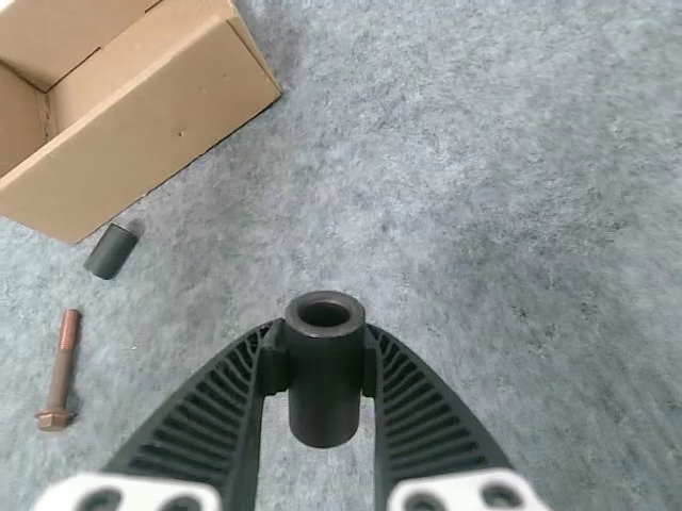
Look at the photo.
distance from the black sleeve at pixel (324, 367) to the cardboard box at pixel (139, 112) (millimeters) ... 232
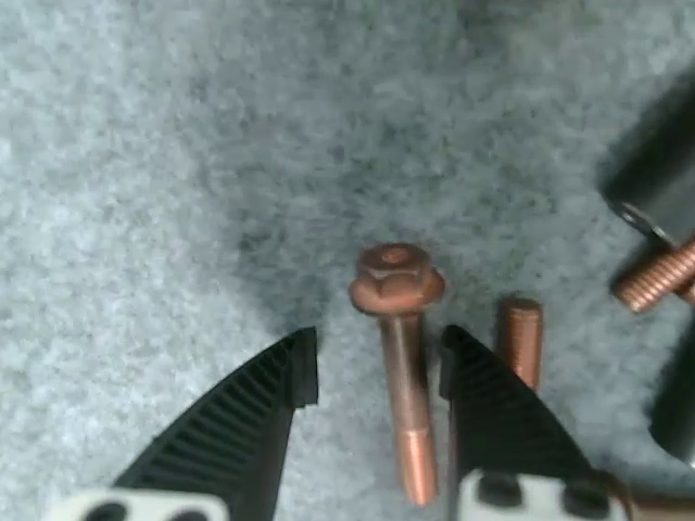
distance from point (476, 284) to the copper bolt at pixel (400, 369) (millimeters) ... 27
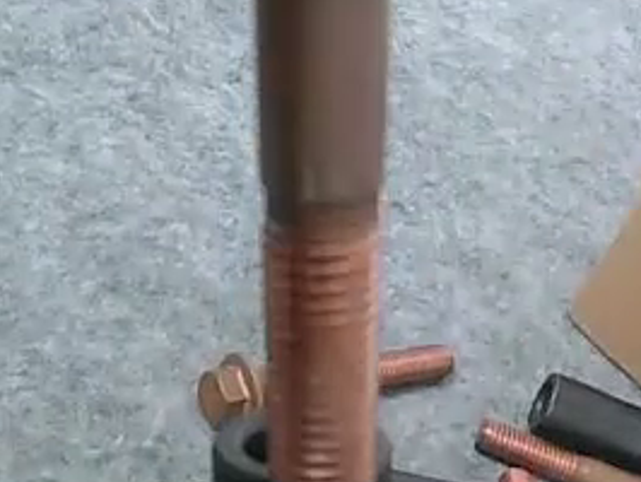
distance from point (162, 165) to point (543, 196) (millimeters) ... 134
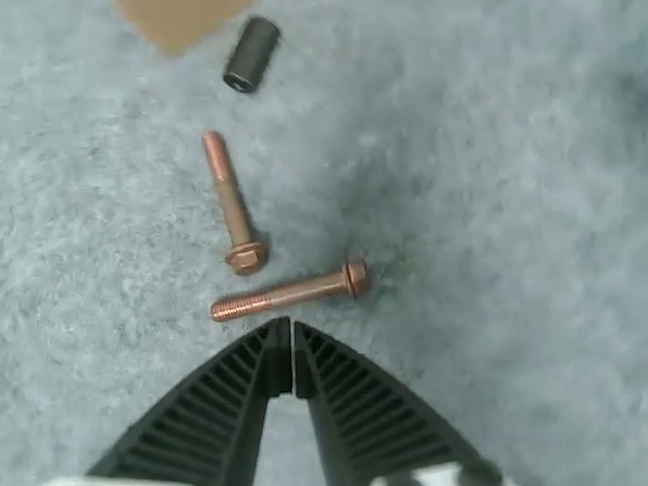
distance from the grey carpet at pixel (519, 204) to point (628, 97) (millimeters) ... 72
